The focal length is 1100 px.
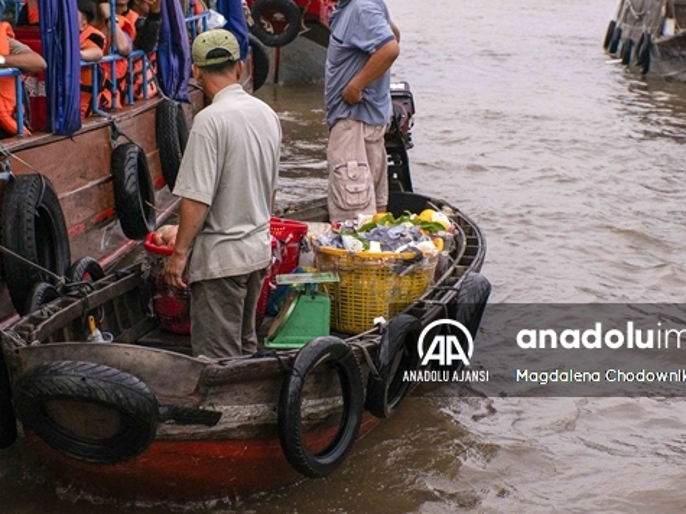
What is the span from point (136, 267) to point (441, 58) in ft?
59.2

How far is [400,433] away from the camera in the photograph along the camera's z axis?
18.3 feet

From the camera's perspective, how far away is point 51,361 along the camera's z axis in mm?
4058

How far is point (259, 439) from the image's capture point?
439cm

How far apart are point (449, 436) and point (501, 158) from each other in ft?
24.9

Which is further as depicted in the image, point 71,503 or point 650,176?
point 650,176

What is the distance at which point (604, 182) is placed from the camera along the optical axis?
11.7 metres

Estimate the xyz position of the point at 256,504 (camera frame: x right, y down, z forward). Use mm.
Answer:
(-366, 1035, 4644)

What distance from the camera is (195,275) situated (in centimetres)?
444

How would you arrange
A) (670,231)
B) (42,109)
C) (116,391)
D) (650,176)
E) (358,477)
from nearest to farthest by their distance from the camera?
(116,391) → (358,477) → (42,109) → (670,231) → (650,176)

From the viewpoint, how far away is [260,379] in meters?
4.27

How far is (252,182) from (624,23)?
68.6ft

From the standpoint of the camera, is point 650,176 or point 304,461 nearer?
point 304,461

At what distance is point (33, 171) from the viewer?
19.1 ft

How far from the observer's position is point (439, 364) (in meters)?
5.88

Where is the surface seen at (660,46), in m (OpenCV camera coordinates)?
(5.73, -3.81, 20.05)

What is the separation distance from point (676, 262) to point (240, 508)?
5290 millimetres

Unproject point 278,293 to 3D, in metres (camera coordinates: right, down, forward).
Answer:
(-0.32, 0.18, 5.30)

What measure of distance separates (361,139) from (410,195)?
3.75 ft

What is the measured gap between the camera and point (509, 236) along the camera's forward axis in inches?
373

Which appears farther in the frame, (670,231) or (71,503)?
(670,231)

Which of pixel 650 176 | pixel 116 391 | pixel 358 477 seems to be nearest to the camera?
pixel 116 391

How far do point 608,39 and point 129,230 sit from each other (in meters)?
19.7
